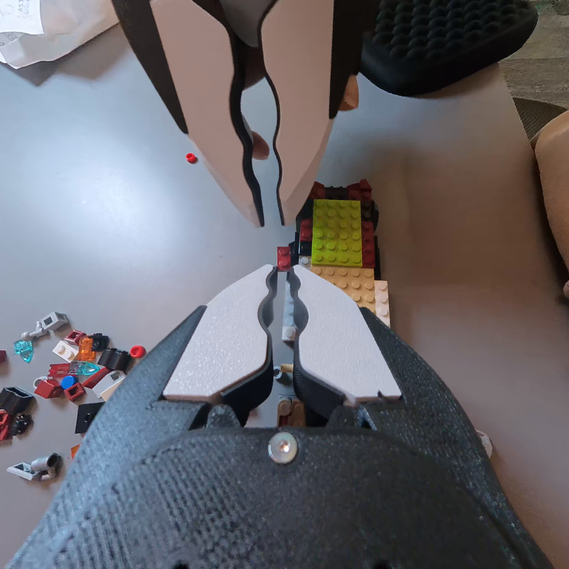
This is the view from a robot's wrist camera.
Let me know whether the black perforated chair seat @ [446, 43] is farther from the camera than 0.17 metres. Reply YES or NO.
YES
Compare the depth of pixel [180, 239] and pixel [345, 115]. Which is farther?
pixel [345, 115]
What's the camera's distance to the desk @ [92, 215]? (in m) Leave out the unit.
0.193
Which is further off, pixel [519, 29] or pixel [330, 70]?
pixel [519, 29]
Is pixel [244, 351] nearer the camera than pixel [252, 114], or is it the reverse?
pixel [244, 351]
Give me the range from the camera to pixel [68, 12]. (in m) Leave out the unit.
0.226
